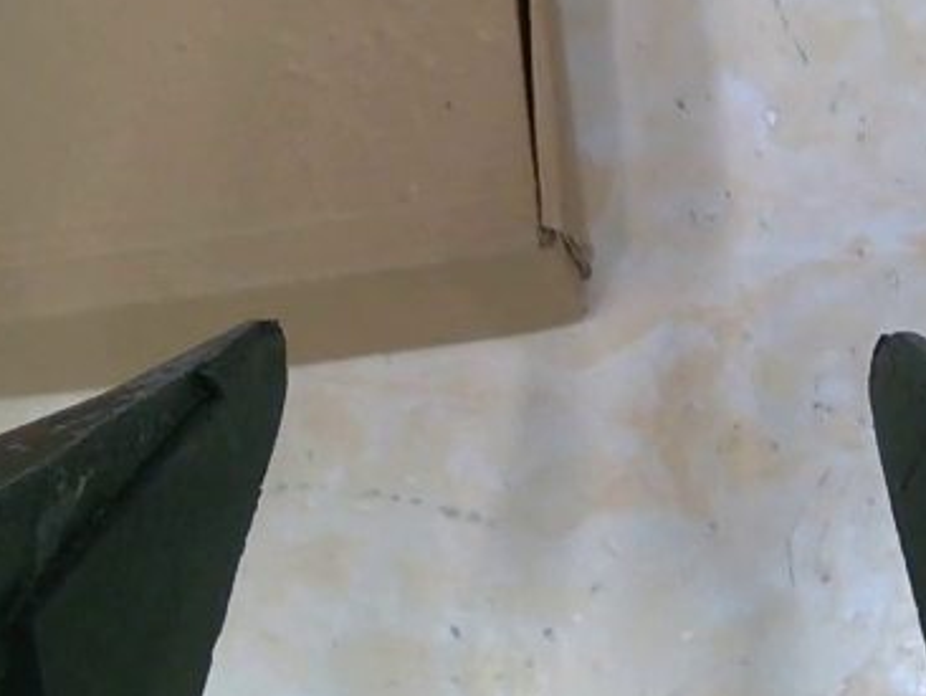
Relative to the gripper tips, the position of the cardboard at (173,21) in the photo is higher.
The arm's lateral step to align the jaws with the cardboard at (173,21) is 9.7 cm to the left.
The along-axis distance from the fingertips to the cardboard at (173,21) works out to 11.3 cm.
